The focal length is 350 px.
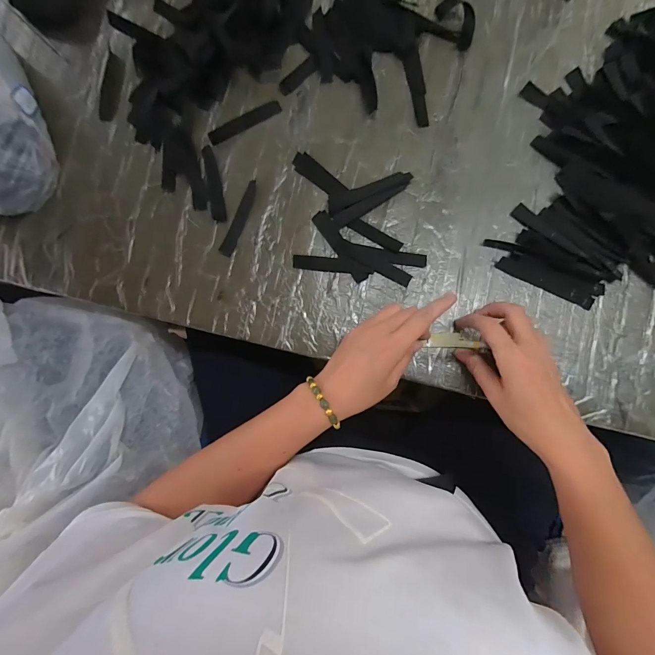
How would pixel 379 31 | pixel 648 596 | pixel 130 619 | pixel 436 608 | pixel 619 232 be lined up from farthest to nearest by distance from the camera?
pixel 379 31 → pixel 619 232 → pixel 648 596 → pixel 436 608 → pixel 130 619

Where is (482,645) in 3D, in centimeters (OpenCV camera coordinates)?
(7.5, 15.4, 16.8)

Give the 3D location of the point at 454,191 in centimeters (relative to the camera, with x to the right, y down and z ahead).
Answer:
(14.3, -15.4, 39.3)

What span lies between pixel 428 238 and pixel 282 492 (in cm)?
29.9

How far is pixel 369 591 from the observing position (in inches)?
7.07

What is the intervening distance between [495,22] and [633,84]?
0.166 metres

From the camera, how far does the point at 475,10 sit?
0.408 m

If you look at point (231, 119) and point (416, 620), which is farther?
point (231, 119)

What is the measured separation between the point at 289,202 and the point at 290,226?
0.029 meters

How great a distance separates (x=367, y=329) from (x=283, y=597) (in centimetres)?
21.9

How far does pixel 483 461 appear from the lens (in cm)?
42.0

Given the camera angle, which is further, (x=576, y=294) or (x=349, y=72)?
(x=349, y=72)

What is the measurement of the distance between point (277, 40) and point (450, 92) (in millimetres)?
216

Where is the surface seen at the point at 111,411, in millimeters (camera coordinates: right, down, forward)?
(-239, 93, 384)

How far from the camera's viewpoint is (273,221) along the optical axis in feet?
1.328

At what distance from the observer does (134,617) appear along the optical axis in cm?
16.0

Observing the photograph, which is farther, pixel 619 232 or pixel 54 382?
pixel 54 382

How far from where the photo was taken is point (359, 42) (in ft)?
1.353

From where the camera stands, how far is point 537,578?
434mm

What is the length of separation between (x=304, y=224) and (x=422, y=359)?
0.665 ft

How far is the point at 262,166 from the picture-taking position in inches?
16.17

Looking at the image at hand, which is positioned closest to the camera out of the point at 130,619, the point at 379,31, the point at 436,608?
the point at 130,619

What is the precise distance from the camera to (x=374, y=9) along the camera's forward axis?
0.410 meters
